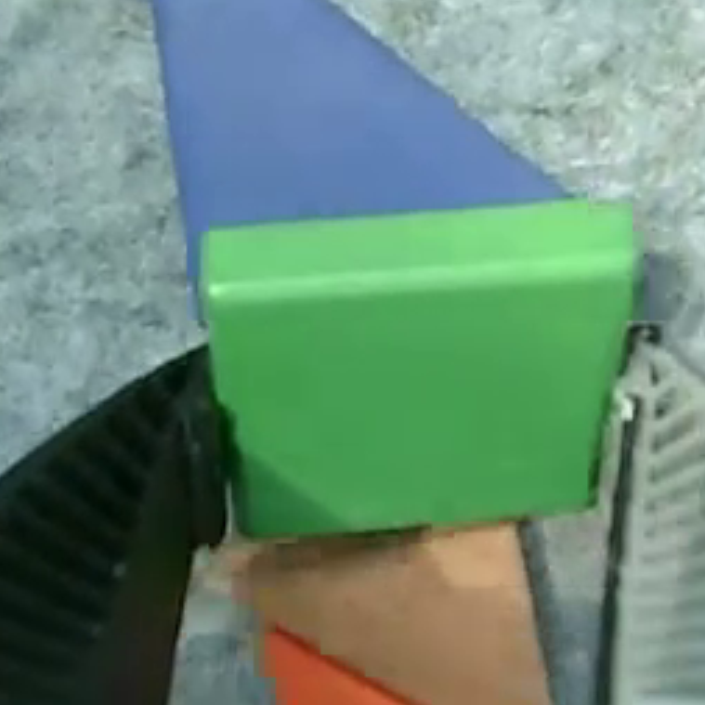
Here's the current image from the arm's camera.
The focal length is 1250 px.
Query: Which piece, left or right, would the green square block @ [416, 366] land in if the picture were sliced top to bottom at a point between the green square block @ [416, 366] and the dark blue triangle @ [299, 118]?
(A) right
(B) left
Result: A
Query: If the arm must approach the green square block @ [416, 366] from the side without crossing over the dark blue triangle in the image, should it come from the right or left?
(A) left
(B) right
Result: B
